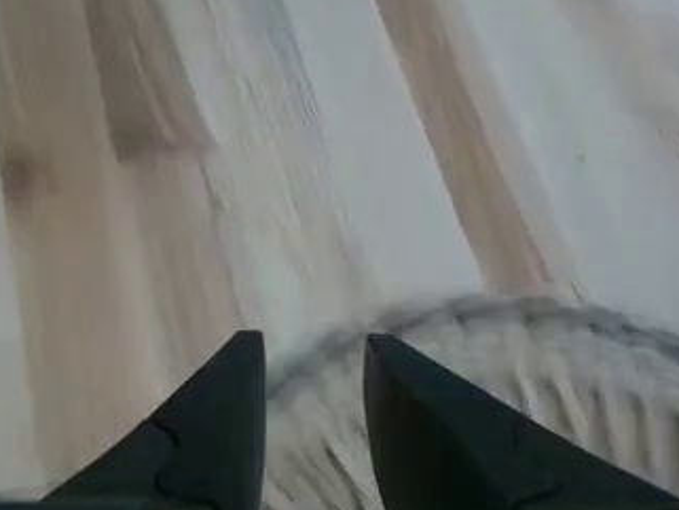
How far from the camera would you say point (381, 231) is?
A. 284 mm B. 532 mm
A.
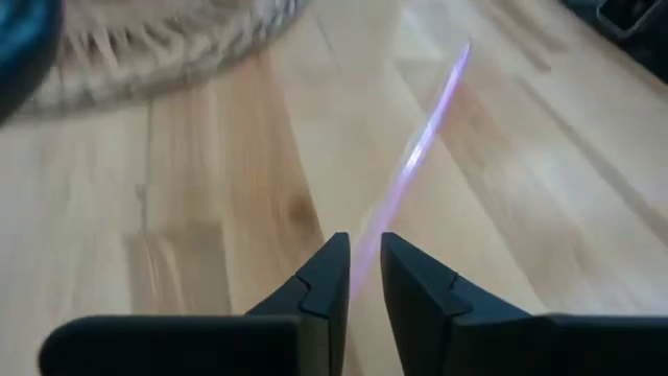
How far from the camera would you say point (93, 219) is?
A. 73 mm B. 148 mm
B.
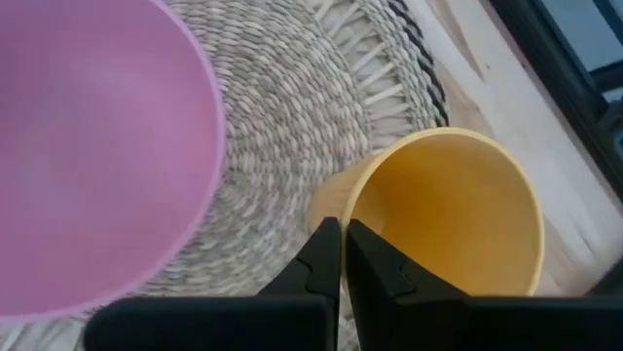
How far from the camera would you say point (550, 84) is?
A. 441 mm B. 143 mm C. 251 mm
C.
